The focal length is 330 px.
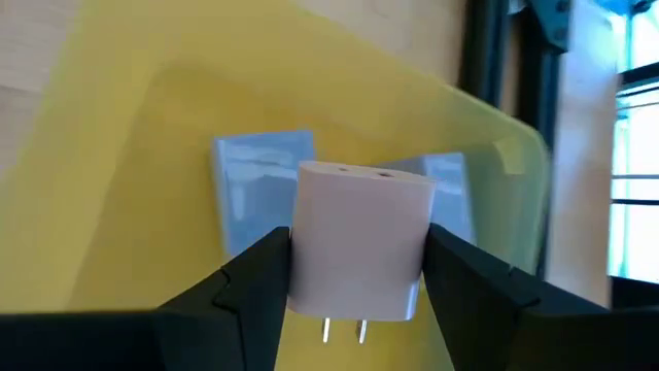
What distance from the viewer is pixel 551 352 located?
5.1 cm

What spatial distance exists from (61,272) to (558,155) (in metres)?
0.33

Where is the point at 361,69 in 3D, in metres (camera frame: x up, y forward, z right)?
(0.068, 0.194, 0.019)

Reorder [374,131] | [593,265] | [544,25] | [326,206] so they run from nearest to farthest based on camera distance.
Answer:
[326,206]
[374,131]
[544,25]
[593,265]

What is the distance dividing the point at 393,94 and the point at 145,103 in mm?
134

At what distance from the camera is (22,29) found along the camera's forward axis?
0.13 meters

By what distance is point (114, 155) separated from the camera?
0.14 m

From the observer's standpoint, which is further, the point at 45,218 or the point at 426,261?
the point at 45,218

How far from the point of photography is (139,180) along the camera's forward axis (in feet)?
0.48

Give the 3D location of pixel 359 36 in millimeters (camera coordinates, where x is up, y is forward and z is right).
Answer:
(88, 195, 18)

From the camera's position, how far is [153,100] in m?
0.15

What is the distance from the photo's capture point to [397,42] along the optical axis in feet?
0.67

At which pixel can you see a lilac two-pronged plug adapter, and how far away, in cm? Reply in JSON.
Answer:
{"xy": [362, 239], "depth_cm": 9.6}

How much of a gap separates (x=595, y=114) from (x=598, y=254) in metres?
0.12

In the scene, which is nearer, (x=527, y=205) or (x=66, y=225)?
(x=66, y=225)

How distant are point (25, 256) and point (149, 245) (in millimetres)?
44

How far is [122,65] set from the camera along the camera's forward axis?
0.482ft

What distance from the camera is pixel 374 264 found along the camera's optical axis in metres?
0.10
